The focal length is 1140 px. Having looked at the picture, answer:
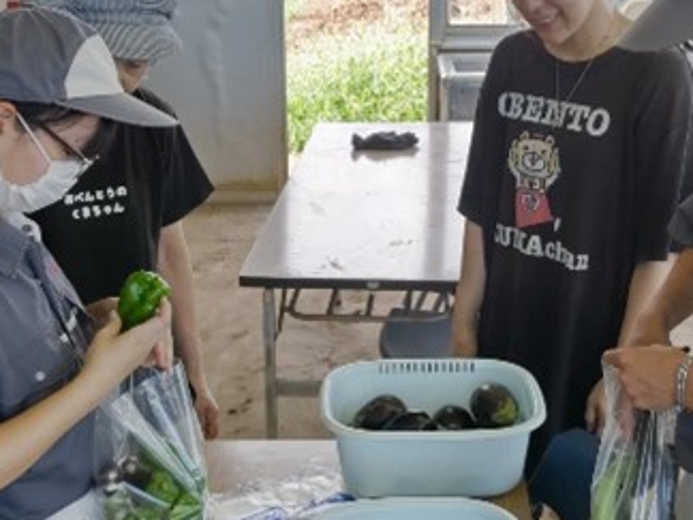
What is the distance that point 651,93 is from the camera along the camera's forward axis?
1.71 m

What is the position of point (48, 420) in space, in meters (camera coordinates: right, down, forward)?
(-0.32, 0.17, 1.24)

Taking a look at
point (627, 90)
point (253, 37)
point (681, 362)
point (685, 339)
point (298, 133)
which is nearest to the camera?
point (681, 362)

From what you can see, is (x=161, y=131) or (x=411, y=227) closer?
(x=161, y=131)

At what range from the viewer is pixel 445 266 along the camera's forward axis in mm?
2528

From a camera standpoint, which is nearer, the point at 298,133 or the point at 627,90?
the point at 627,90

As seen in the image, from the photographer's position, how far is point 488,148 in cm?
193

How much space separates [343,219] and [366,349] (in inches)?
46.1

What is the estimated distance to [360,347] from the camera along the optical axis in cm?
398

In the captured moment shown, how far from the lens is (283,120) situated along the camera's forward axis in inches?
212

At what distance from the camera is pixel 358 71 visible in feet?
23.1

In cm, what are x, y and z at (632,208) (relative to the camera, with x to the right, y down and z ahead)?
(45, -8, 179)

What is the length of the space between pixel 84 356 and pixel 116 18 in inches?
24.2

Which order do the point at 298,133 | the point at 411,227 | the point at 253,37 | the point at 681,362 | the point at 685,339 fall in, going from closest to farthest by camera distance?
the point at 681,362
the point at 411,227
the point at 685,339
the point at 253,37
the point at 298,133

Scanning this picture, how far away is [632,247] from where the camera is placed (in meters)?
1.80

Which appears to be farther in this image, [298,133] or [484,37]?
[298,133]

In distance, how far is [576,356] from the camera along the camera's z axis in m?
1.88

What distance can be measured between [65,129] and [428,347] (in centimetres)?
149

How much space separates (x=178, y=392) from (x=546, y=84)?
0.81 m

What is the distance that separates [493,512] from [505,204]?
798 mm

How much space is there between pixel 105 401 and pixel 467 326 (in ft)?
2.79

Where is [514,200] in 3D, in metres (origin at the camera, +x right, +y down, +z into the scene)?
(0.28, -0.10, 1.89)

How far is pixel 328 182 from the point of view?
3.19 metres
